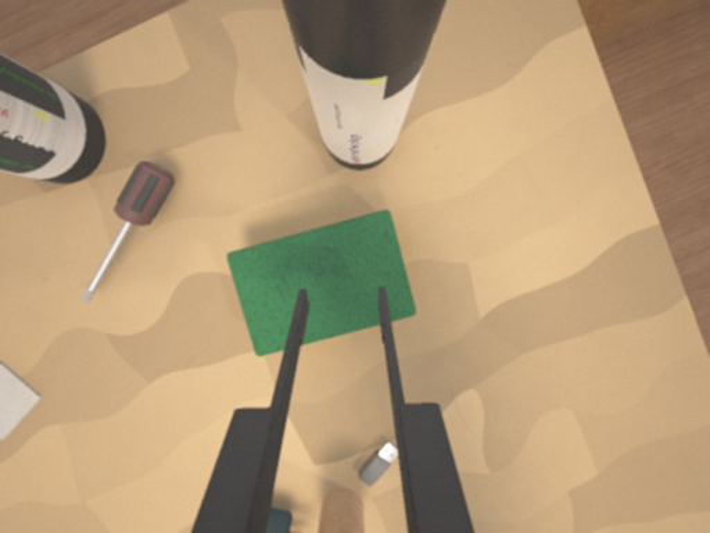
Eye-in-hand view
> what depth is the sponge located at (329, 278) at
0.170 metres
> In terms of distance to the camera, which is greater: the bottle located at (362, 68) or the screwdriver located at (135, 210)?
The screwdriver
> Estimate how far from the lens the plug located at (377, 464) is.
0.203 metres
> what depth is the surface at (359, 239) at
0.169 metres
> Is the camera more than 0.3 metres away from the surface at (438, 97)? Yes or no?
No
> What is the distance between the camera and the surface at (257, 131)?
0.197 metres
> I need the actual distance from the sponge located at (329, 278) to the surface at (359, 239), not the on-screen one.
0.032 metres
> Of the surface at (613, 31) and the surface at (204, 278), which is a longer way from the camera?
The surface at (613, 31)
